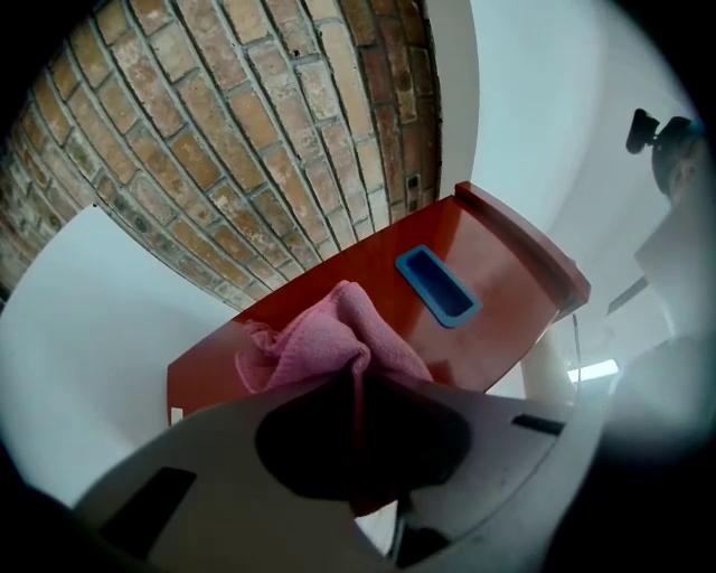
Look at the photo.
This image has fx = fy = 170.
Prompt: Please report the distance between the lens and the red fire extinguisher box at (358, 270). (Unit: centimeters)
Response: It's about 16.7 cm away.

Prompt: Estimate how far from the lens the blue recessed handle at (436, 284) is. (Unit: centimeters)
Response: Looks like 13.4 cm.

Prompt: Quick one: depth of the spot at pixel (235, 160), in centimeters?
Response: Close to 21.4 cm.

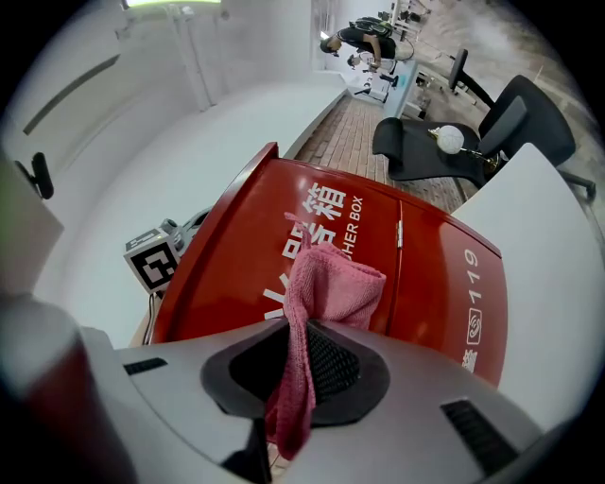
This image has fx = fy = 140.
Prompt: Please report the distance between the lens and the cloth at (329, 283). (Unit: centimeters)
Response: It's about 9.9 cm away.

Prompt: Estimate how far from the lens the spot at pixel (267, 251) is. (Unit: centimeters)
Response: Looks like 13.5 cm.

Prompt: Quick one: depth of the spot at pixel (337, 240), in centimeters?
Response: Close to 14.1 cm.

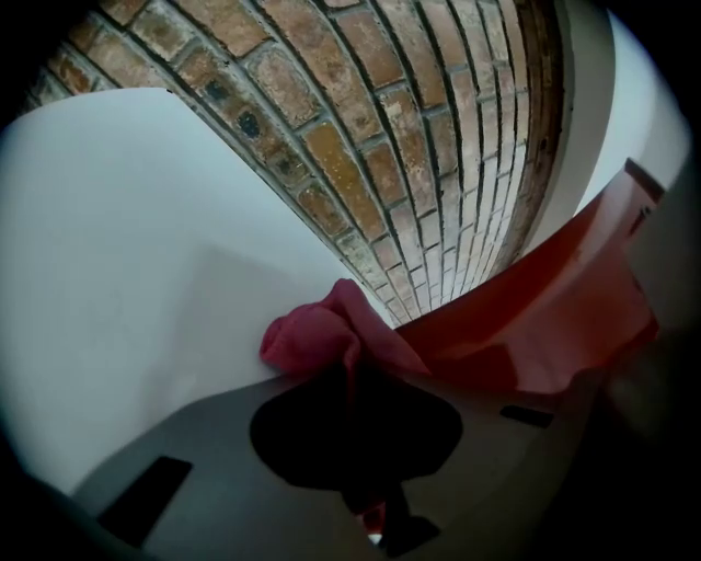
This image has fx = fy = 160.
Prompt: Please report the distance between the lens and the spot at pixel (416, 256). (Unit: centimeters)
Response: It's about 43.6 cm away.

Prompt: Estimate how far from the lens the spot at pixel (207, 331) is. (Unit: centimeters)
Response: Looks like 6.9 cm.

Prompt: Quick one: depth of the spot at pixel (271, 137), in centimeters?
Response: Close to 15.8 cm.

